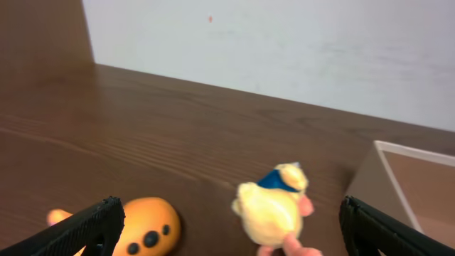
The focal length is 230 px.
The orange toy at (151, 233) vs the yellow plush duck at (266, 202), closer to tool tip? Answer: My pick is the orange toy.
